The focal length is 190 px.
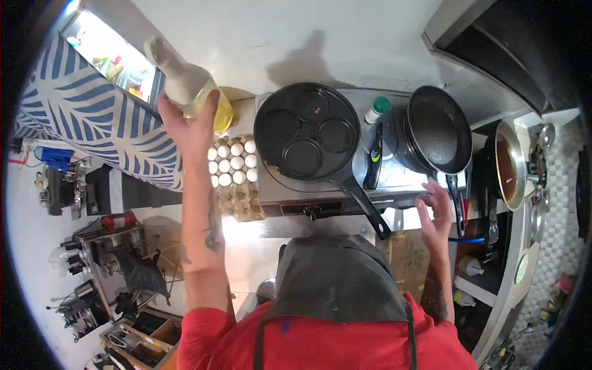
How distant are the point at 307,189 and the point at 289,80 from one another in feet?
1.268

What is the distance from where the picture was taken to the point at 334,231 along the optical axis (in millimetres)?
680

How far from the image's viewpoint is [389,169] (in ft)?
1.640

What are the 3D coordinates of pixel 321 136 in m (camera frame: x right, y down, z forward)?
(0.057, -0.146, 0.472)

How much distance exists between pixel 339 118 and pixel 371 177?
0.181m

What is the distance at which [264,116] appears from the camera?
0.465 metres

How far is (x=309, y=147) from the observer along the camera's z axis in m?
0.473

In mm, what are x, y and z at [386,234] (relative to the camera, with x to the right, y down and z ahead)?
(208, 99, 419)

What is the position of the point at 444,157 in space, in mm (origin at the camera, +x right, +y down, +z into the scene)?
(463, -114, 472)

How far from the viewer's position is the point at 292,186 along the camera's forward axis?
0.485 meters

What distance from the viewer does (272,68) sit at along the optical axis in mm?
490

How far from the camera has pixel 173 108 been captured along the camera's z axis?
217 mm

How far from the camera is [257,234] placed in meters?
1.354

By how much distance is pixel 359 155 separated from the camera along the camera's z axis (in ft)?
1.660
